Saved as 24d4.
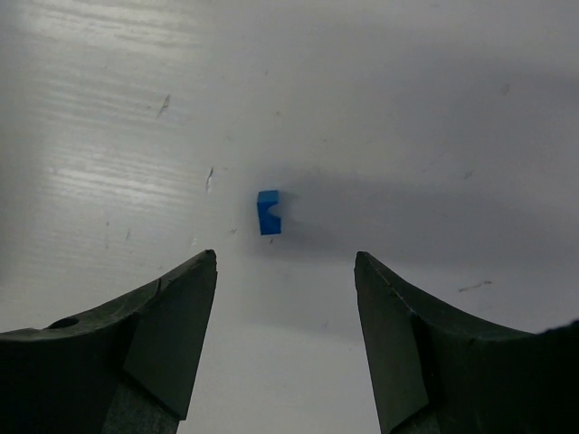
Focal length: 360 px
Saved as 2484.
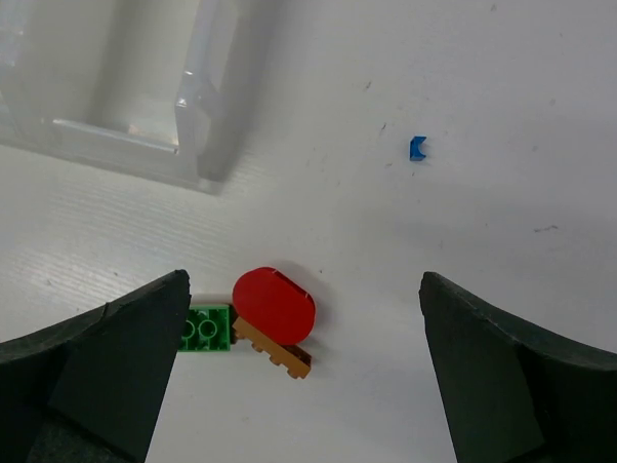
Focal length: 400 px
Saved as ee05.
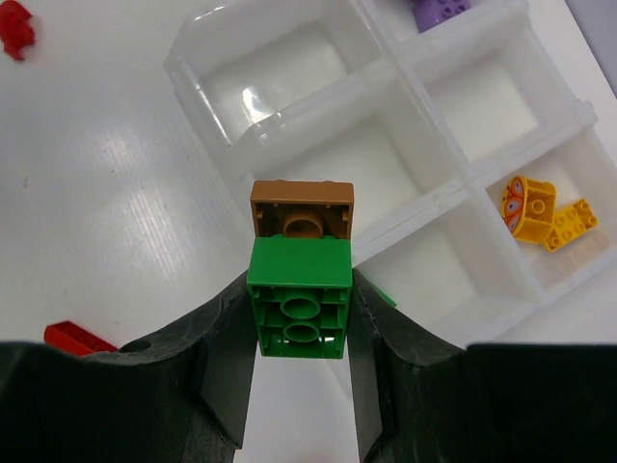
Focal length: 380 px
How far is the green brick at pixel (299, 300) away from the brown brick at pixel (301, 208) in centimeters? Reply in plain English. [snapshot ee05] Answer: Straight-line distance, the green brick at pixel (299, 300) to the brown brick at pixel (301, 208): 3.3 centimetres.
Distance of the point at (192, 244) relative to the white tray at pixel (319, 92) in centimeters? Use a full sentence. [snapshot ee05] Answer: Measured in 3D, the distance from the white tray at pixel (319, 92) to the point at (192, 244) is 19.0 centimetres.
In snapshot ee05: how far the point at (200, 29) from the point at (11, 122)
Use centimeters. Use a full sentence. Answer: The Euclidean distance from the point at (200, 29) to the point at (11, 122) measures 21.9 centimetres.
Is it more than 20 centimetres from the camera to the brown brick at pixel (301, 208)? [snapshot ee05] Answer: no
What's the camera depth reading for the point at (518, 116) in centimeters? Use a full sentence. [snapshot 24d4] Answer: The estimated depth of the point at (518, 116) from the camera is 15.8 centimetres.
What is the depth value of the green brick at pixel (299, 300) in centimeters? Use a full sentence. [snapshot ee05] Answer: The camera is separated from the green brick at pixel (299, 300) by 13.3 centimetres.
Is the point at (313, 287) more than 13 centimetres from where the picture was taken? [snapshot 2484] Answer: yes
